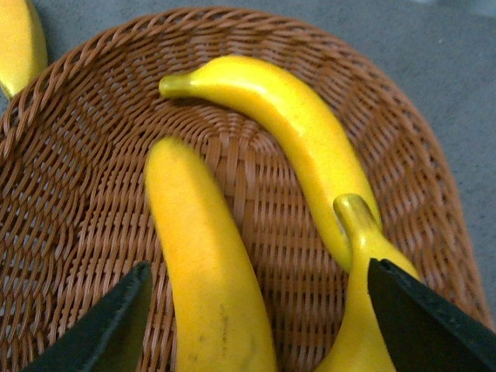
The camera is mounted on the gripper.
If the end effector wanted to touch the lone banana @ (15,30), how should it shift along each of its own axes? A rough figure will do. Spell it out.
Seventeen centimetres to the left, four centimetres up, twenty-one centimetres forward.
